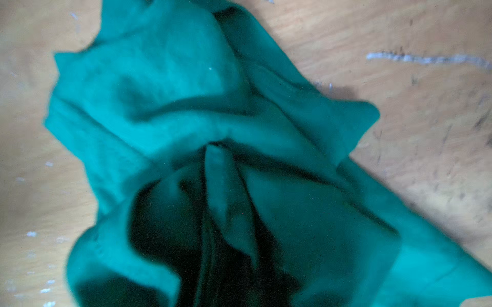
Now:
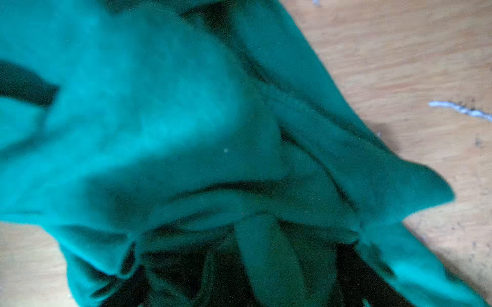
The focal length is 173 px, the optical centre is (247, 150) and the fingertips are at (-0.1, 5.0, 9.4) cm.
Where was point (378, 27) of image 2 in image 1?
[317, 8]
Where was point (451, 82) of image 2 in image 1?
[380, 37]
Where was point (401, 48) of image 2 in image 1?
[336, 20]
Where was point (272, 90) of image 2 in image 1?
[242, 60]
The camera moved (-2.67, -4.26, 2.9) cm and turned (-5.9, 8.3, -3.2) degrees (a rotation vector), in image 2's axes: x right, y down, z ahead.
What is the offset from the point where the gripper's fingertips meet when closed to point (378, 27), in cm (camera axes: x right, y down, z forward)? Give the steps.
Match in image 1: (317, 8)
Lens distortion: small
With the camera's turn undone = (317, 8) rotated by (5.9, -8.3, 3.2) degrees = (303, -12)
Shift in x = 303 - 378 = -75 px
Pixels from centre = 303 - 247 = 56 px
Depth = (focal length * move right - pixels from centre * move ahead) / shift = (173 * (-2.67) - 56 * 2.9) / (-75) = (-461.91 - 162.4) / (-75) = -624.31 / (-75) = 8.3 cm
Right of the camera: about 6.3 cm
Down from the camera: about -5.6 cm
Offset = (right, down, depth) - fingertips = (6.3, -5.6, 8.3) - (-0.1, 5.0, 9.4) = (6.4, -10.6, -1.1) cm
Would closing now pinch that exact spot? no
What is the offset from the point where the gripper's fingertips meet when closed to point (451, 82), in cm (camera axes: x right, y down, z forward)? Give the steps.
Match in image 1: (380, 37)
Lens distortion: small
With the camera's turn undone = (380, 37) rotated by (5.9, -8.3, 3.2) degrees = (357, 30)
Shift in x = 357 - 451 = -94 px
Pixels from centre = 357 - 247 = 110 px
Depth = (focal length * move right - pixels from centre * move ahead) / shift = (173 * (-2.67) - 110 * 2.9) / (-94) = (-461.91 - 319) / (-94) = -780.91 / (-94) = 8.3 cm
Right of the camera: about 9.9 cm
Down from the camera: about -3.1 cm
Offset = (right, down, depth) - fingertips = (9.9, -3.1, 8.3) - (-0.1, 5.0, 9.4) = (10.0, -8.1, -1.1) cm
Would closing now pinch that exact spot? no
